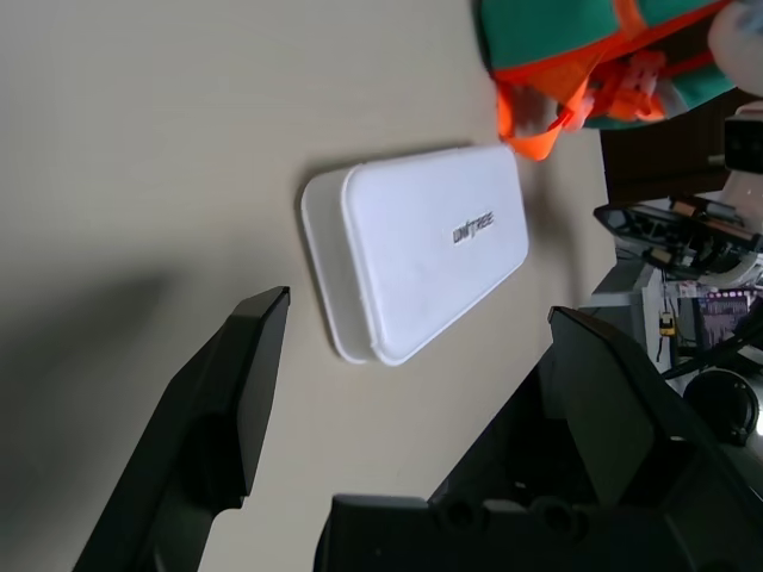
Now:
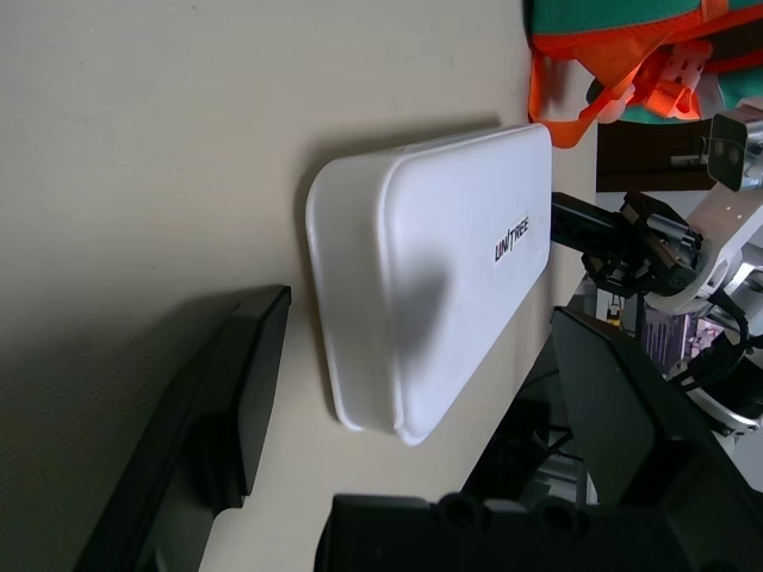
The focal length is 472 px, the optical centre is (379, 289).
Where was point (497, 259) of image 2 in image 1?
[456, 242]
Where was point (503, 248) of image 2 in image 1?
[462, 234]
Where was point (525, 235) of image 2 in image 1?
[491, 226]
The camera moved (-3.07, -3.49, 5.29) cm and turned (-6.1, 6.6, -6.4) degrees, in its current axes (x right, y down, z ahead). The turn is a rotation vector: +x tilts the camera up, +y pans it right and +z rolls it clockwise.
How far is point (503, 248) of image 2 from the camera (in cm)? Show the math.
Match in image 1: (462, 234)
Lens distortion: small
Corrected for the turn = (462, 234) rotated by (6.1, -6.6, 6.4) degrees = (416, 190)
Parallax in x = 416 - 503 = -87 px
Pixels from centre = 416 - 379 = 37 px
Depth = (focal length * move right - pixels from centre * move ahead) / parallax = (472 * (-3.07) - 37 * 5.29) / (-87) = (-1449.04 - 195.73) / (-87) = -1644.77 / (-87) = 18.9 cm
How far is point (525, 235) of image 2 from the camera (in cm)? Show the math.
Match in image 1: (491, 226)
Lens distortion: small
Corrected for the turn = (491, 226) rotated by (6.1, -6.6, 6.4) degrees = (446, 186)
Parallax in x = 446 - 525 = -79 px
Pixels from centre = 446 - 379 = 67 px
Depth = (focal length * move right - pixels from centre * move ahead) / parallax = (472 * (-3.07) - 67 * 5.29) / (-79) = (-1449.04 - 354.43) / (-79) = -1803.47 / (-79) = 22.8 cm
